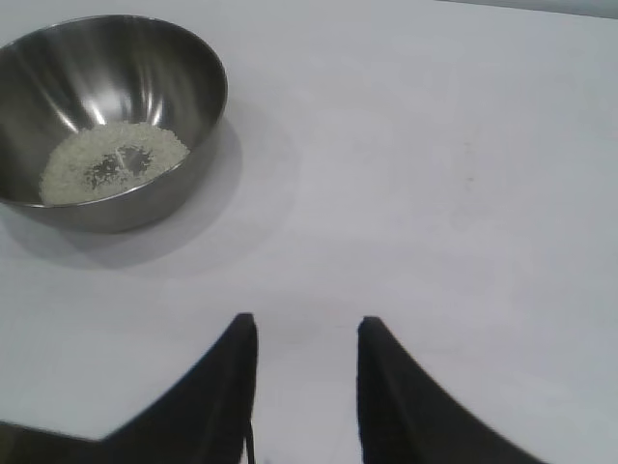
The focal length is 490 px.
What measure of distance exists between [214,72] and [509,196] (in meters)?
0.207

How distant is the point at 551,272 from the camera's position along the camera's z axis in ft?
0.974

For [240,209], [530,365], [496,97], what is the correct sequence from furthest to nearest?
1. [496,97]
2. [240,209]
3. [530,365]

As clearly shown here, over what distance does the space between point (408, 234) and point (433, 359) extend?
8.0 centimetres

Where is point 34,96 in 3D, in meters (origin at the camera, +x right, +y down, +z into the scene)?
(-0.179, -0.080, 0.321)

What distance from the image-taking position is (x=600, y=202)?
327 millimetres

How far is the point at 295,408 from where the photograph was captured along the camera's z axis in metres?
0.250

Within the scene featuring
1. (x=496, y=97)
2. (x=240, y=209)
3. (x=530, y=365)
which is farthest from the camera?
(x=496, y=97)

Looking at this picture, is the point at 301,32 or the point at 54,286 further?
the point at 301,32

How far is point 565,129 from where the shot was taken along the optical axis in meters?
0.366

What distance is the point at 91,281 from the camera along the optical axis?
291 millimetres

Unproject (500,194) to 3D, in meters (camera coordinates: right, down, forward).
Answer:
(0.125, -0.018, 0.330)

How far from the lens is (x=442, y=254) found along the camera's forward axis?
30.3 cm

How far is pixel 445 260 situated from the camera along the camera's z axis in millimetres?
301

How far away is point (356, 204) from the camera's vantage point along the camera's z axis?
32.5 centimetres

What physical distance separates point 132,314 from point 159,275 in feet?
0.088

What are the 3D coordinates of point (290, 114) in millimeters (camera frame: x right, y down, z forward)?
(-17, -80, 373)

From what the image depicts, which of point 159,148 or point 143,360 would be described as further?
point 159,148

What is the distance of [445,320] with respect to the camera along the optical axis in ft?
0.913

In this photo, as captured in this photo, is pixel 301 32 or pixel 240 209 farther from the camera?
pixel 301 32

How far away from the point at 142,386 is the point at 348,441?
0.354 ft

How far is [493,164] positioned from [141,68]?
9.93 inches

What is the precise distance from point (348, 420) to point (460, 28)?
0.347 m
